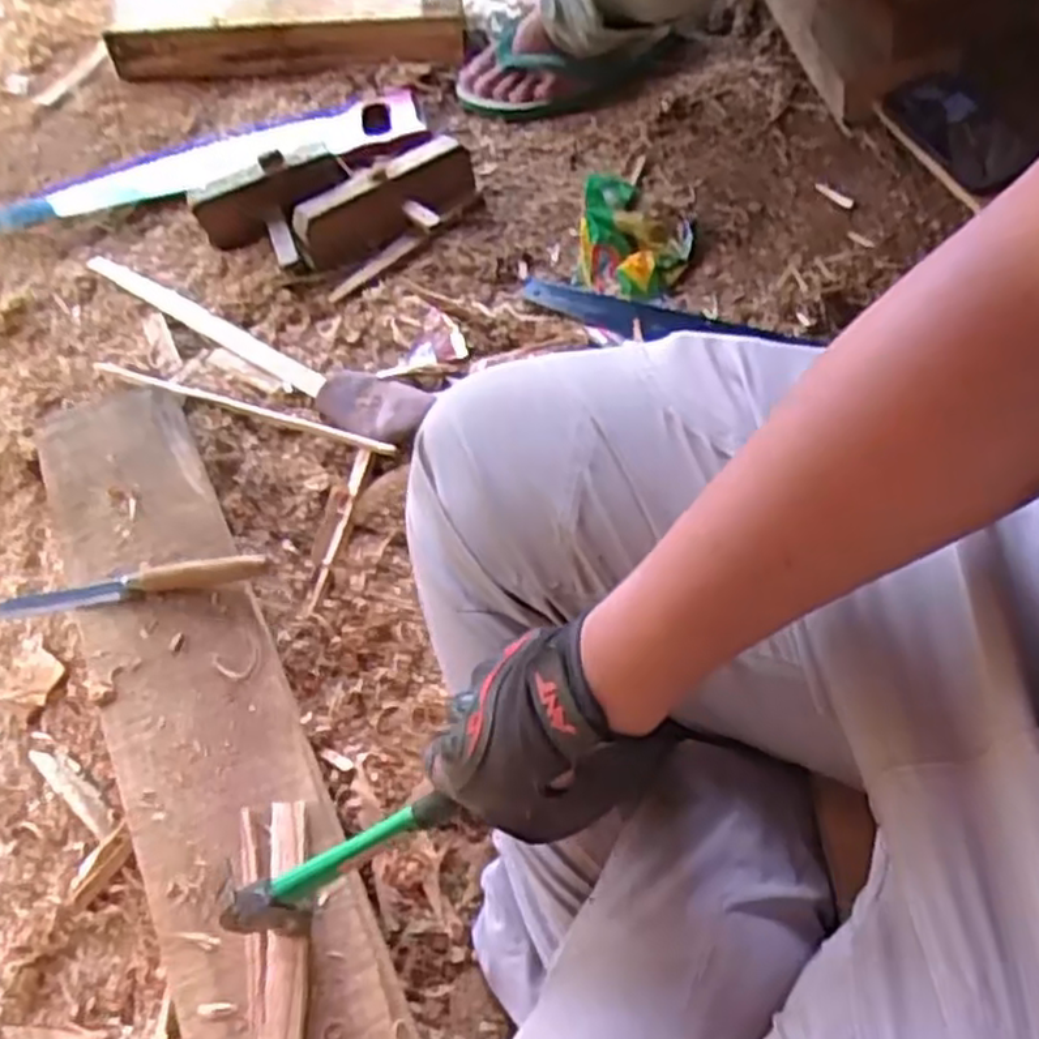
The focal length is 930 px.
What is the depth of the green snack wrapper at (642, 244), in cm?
88.9
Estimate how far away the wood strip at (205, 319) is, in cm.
88.1
